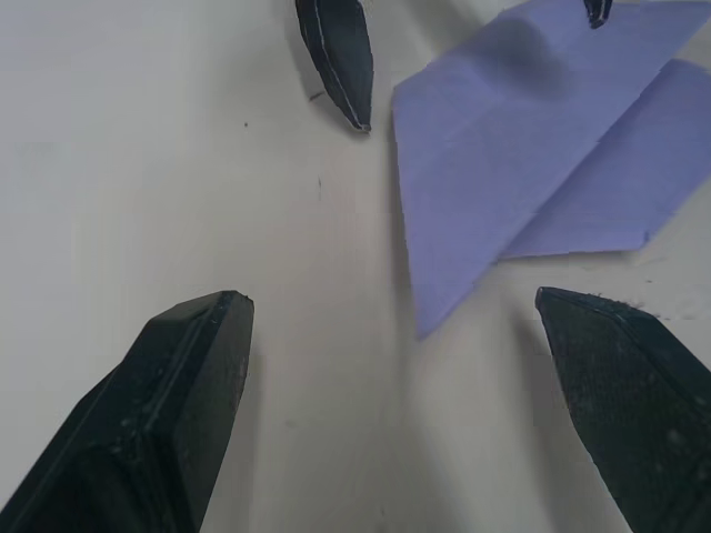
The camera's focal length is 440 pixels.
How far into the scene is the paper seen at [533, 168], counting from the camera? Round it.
Looks like 12 centimetres.
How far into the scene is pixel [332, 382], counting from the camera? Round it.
Looks like 12 centimetres.
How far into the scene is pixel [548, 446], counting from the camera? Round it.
Looks like 10 centimetres.
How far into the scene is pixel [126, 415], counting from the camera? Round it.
Looks like 6 centimetres.
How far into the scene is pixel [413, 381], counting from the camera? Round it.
Looks like 11 centimetres.
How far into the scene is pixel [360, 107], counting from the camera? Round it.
Looks like 15 centimetres.
